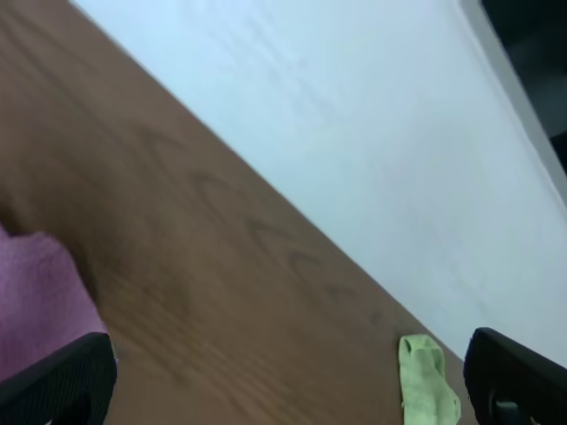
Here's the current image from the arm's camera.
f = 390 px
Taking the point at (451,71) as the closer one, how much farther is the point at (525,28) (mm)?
379mm
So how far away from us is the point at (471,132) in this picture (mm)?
587mm
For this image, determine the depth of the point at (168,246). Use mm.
450mm
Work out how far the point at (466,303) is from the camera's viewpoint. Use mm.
870mm
